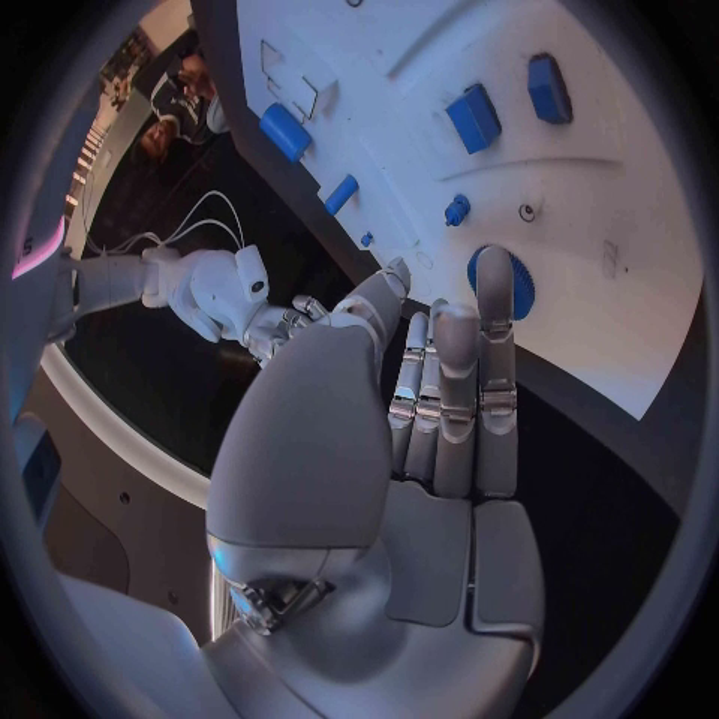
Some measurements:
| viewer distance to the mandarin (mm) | Can't see any mandarin |
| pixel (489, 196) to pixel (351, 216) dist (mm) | 205 |
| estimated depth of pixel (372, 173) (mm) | 164 |
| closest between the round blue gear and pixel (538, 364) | round blue gear |
